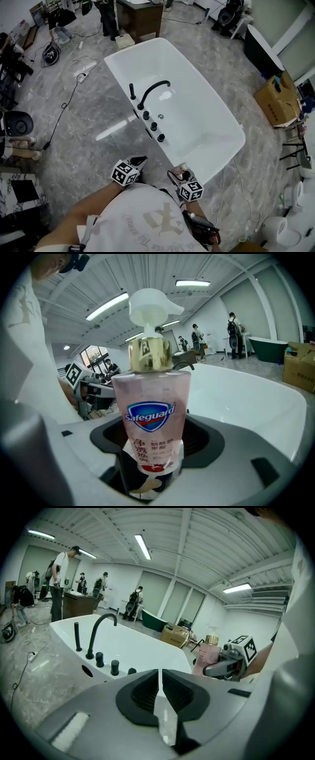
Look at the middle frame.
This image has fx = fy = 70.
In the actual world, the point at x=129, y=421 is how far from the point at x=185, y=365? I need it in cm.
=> 204.2 centimeters
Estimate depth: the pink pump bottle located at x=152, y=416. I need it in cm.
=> 6.6 centimeters
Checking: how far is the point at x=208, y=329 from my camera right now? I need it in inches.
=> 126.8 inches
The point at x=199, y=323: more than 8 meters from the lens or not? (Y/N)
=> N
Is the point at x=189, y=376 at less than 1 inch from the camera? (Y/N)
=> N
